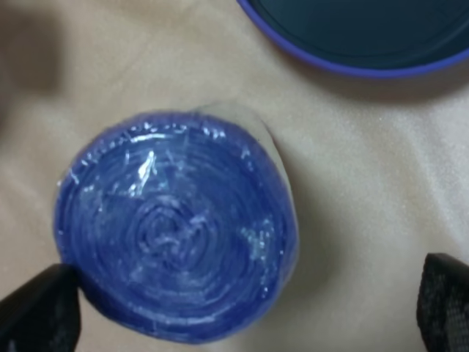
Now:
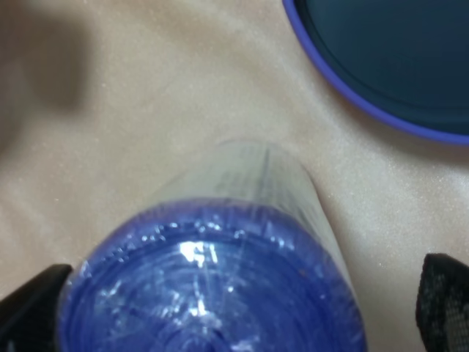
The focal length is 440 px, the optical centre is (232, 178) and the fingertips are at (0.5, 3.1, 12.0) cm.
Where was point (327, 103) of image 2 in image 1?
[274, 62]
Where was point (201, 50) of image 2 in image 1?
[160, 27]
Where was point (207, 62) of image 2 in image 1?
[166, 38]
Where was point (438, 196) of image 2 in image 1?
[380, 133]
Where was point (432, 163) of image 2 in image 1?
[372, 105]
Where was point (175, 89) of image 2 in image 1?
[140, 64]
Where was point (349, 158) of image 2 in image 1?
[299, 108]
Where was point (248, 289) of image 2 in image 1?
[195, 173]
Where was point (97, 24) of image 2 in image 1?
[66, 16]
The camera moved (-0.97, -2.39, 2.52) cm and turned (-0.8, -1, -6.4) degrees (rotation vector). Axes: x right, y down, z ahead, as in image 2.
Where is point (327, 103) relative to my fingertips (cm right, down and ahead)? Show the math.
Same point in image 1: (274, 62)
Lens distortion: small
Corrected for the turn = (274, 62) rotated by (0.8, 1, 6.4) degrees = (295, 61)
Disparity in y = 61 - 103 = -42 px
Pixels from centre = 61 - 178 = -117 px
Depth = (focal length × move down - pixels from centre × move ahead) / disparity = (440 × (-2.39) - (-117) × 2.52) / (-42) = (-1051.6 - (-294.84)) / (-42) = -756.76 / (-42) = 18.0 cm
Right of the camera = (x - centre x) × depth / focal length = (327 - 232) × 18.0 / 440 = 3.9 cm
Down from the camera = (y - centre y) × depth / focal length = (103 - 178) × 18.0 / 440 = -3.1 cm
Offset = (right, down, depth) - fingertips = (3.9, -3.1, 18.0) - (0.5, 3.1, 12.0) = (3.4, -6.2, 6.0) cm
If I closed now, would that point be between the fingertips? no
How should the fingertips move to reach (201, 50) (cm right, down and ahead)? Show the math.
Same point in image 1: (160, 27)
Lens distortion: small
Corrected for the turn = (160, 27) rotated by (0.8, 1, 6.4) degrees = (185, 14)
Disparity in y = 14 - 50 = -36 px
Pixels from centre = 14 - 178 = -164 px
Depth = (focal length × move down - pixels from centre × move ahead) / disparity = (440 × (-2.39) - (-164) × 2.52) / (-36) = (-1051.6 - (-413.28)) / (-36) = -638.32 / (-36) = 17.7 cm
Right of the camera = (x - centre x) × depth / focal length = (201 - 232) × 17.7 / 440 = -1.2 cm
Down from the camera = (y - centre y) × depth / focal length = (50 - 178) × 17.7 / 440 = -5.1 cm
Offset = (right, down, depth) - fingertips = (-1.2, -5.1, 17.7) - (0.5, 3.1, 12.0) = (-1.7, -8.2, 5.7) cm
If I closed now, would that point be between the fingertips? no
